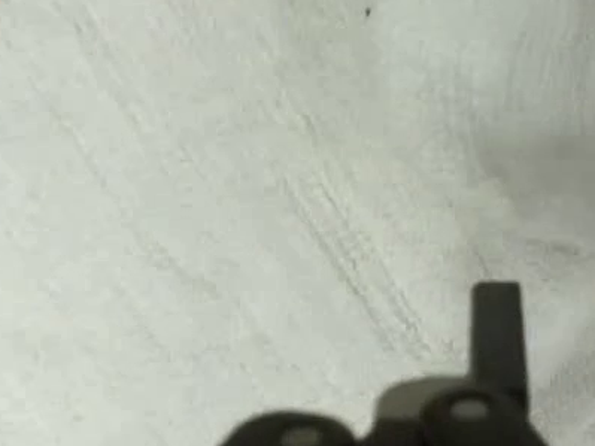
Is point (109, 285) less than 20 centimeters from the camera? no
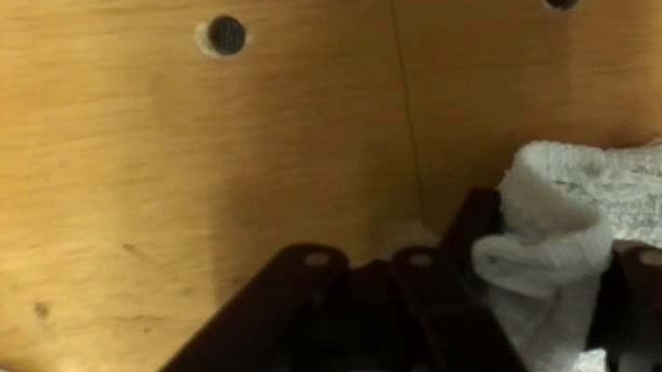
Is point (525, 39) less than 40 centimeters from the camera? yes
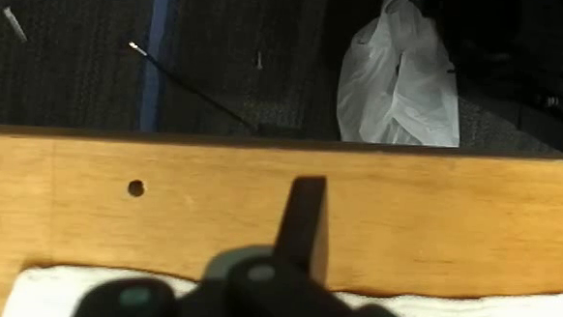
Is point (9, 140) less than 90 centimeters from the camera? yes
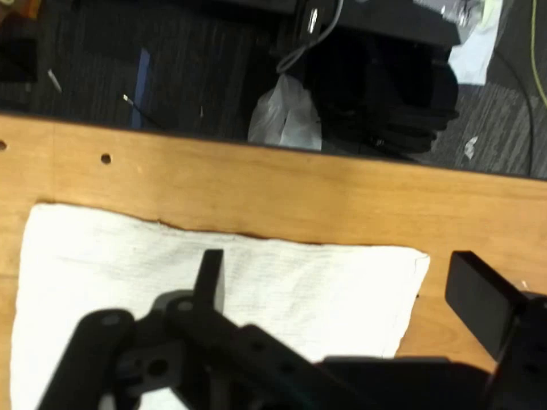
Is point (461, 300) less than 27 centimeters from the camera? yes
